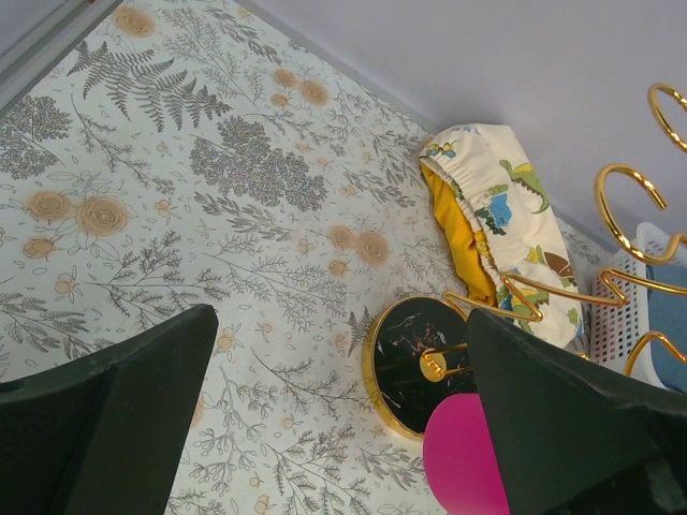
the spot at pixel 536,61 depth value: 522 mm
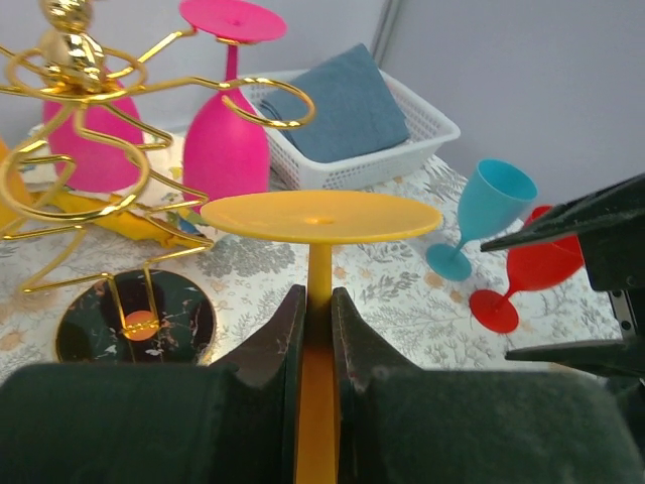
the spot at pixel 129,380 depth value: 33 mm
